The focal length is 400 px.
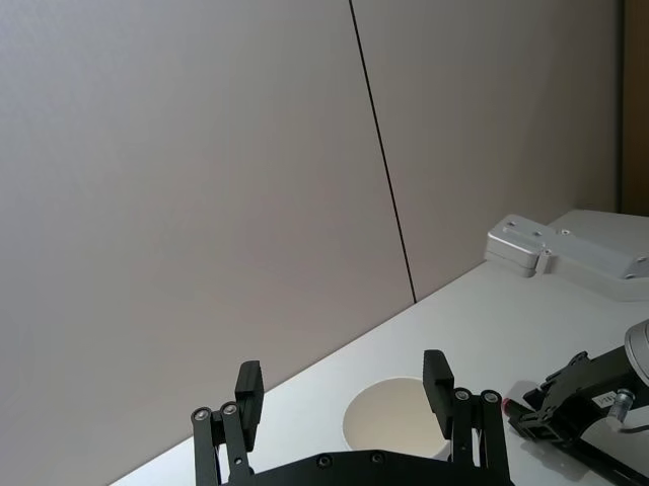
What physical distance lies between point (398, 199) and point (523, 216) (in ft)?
0.999

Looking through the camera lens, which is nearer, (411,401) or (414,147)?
(411,401)

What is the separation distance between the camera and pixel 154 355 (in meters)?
0.456

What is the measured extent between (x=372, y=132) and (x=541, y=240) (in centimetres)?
32.0

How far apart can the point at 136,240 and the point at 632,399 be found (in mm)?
449

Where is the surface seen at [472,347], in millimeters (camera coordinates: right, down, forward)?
(190, 144, 518)

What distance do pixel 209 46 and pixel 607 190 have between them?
2.827 feet

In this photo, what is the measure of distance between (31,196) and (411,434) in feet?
1.341

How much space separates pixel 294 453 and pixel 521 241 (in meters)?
0.324

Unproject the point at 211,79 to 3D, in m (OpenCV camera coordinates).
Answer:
(-0.126, -0.174, 0.438)

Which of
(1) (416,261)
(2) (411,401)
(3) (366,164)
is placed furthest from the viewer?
(1) (416,261)

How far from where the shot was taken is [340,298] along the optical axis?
574 mm

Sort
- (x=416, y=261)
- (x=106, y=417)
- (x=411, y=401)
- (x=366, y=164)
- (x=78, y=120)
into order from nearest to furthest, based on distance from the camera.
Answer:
(x=411, y=401) < (x=78, y=120) < (x=106, y=417) < (x=366, y=164) < (x=416, y=261)

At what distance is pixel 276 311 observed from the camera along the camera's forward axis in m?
0.525

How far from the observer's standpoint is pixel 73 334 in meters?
0.411

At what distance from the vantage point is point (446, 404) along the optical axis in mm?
159

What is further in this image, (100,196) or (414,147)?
(414,147)

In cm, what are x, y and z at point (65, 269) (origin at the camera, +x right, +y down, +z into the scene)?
(-26.2, 3.3, 39.8)

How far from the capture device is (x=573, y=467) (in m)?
0.345

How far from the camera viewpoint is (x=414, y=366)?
512 millimetres

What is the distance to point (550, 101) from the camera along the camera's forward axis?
0.707 m

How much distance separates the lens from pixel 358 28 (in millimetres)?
512

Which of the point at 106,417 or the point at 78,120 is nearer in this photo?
the point at 78,120
